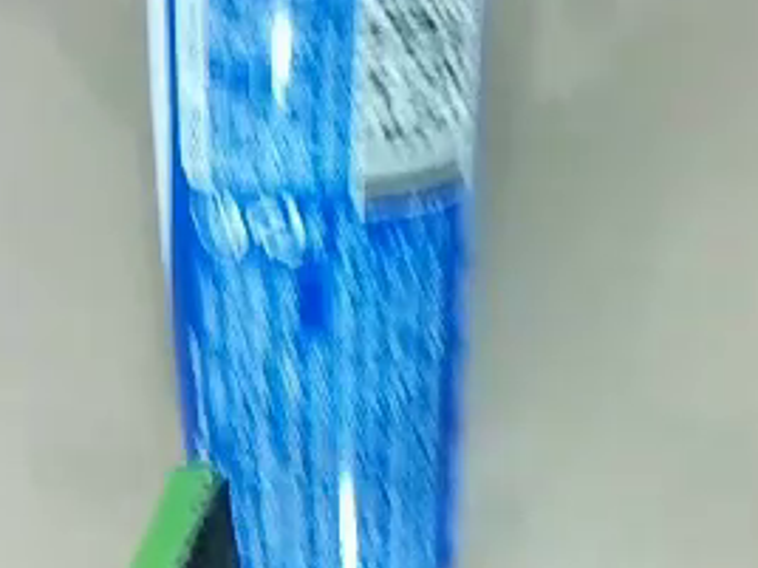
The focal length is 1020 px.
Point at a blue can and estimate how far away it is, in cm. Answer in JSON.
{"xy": [318, 235], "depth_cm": 15.5}
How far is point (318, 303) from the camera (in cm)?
15.9
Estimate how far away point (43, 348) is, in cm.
20.0
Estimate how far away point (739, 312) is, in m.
0.232
